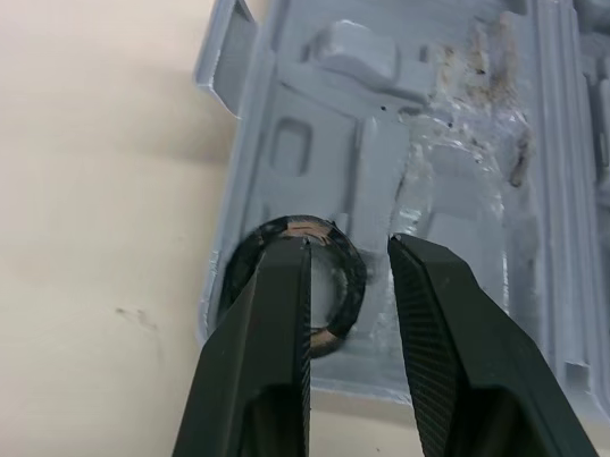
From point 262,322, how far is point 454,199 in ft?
0.409

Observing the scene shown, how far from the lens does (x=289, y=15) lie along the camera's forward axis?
17.8cm

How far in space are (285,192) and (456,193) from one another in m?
0.067

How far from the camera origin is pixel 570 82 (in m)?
0.187

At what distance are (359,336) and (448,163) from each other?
0.078 metres

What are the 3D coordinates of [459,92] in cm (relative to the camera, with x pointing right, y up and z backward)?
(6.6, 5.8, -18.6)

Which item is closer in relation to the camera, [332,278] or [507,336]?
[507,336]

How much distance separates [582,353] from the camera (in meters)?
0.150

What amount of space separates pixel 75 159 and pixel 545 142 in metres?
0.185

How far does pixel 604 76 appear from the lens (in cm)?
19.7

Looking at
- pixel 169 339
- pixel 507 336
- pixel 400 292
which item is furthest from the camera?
pixel 169 339

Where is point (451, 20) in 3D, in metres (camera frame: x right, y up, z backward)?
(0.067, 0.094, -0.197)

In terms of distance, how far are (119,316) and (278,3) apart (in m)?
0.132

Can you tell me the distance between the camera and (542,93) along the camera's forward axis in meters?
0.187

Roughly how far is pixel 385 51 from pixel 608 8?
0.396ft

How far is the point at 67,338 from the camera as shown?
0.147 m

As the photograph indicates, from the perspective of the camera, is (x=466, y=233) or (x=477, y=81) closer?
(x=466, y=233)

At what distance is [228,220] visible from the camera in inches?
5.71

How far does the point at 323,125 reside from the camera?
169 mm

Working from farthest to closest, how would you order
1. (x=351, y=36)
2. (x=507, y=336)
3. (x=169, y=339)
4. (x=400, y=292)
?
(x=351, y=36) → (x=169, y=339) → (x=400, y=292) → (x=507, y=336)

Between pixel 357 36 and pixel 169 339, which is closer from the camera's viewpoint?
pixel 169 339

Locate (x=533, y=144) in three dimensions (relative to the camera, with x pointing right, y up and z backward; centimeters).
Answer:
(9.5, 3.5, -18.1)

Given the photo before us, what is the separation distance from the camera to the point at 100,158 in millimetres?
165
